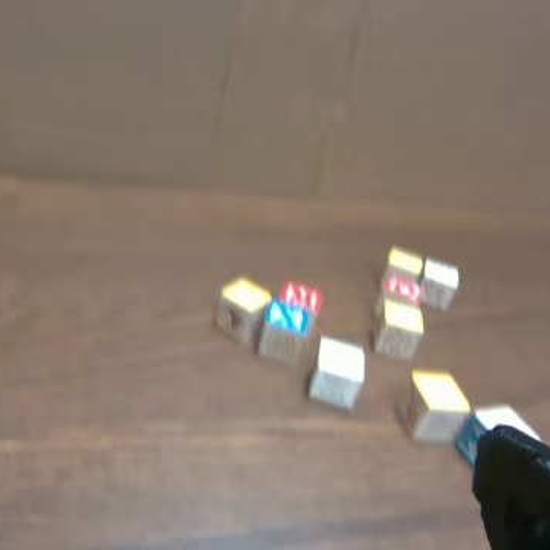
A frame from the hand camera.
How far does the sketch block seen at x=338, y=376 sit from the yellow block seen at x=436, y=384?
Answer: approx. 0.07 m
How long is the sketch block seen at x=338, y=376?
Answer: approx. 0.04 m
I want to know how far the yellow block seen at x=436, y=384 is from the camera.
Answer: approx. 0.33 m
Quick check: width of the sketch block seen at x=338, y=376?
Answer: approx. 0.03 m
